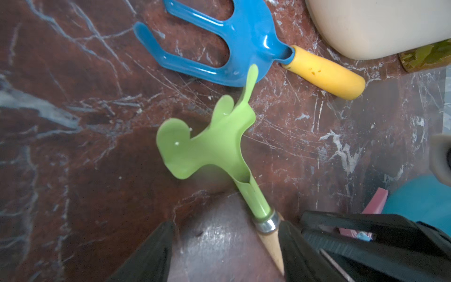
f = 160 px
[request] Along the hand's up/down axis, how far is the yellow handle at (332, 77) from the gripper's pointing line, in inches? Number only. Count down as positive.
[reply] -2.7
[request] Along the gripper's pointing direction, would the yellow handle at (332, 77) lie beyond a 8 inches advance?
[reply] no
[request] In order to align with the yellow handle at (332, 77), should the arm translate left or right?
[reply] right
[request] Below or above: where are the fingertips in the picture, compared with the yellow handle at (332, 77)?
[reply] below
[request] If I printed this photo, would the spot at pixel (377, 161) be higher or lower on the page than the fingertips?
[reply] higher
